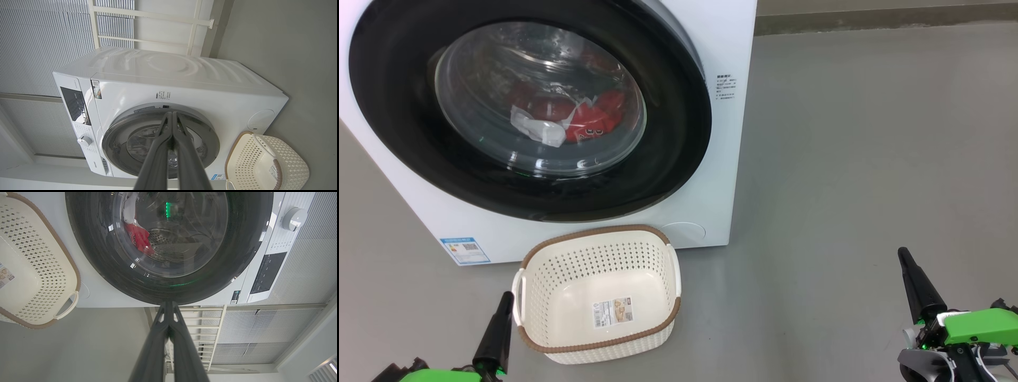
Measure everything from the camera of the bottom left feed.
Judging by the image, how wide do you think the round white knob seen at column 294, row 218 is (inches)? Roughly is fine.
The round white knob seen at column 294, row 218: about 2 in.
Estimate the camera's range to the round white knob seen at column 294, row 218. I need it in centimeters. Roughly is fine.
That's 31 cm.
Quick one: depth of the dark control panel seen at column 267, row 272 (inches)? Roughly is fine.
The dark control panel seen at column 267, row 272 sits about 17 in away.
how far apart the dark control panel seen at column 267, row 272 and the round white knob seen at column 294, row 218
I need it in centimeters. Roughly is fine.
roughly 16 cm
